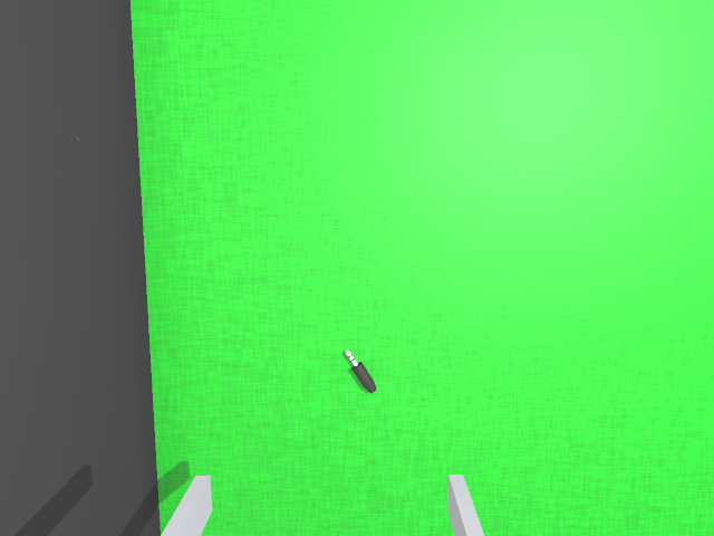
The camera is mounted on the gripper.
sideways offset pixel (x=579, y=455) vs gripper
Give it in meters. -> Should be 0.185 m right.
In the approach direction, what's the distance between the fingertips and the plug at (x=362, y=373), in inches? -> Roughly 8.6 in.
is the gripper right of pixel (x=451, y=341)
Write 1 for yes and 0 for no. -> 0
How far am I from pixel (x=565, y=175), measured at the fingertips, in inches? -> It measures 11.9 in.
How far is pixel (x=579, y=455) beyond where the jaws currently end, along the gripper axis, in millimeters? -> It's 231 mm.
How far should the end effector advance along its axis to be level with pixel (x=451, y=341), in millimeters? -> 231 mm ahead.
